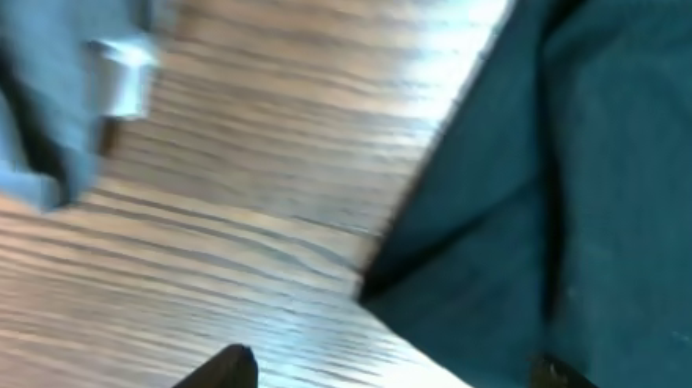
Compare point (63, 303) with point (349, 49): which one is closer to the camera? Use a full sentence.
Between point (63, 303) and point (349, 49), the one more in the foreground is point (349, 49).

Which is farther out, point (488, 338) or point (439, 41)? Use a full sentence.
Checking point (488, 338) against point (439, 41), the farther from the camera turns out to be point (488, 338).

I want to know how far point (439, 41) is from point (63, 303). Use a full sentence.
Point (63, 303) lies at a distance from point (439, 41) of about 6.3 in.

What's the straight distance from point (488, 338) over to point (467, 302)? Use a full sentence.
Point (488, 338) and point (467, 302) sit about 0.7 in from each other.

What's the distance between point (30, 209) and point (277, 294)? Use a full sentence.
A string stretched from point (30, 209) to point (277, 294) would measure 3.5 in.

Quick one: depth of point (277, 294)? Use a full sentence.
From the look of it, point (277, 294) is 7.3 in from the camera.

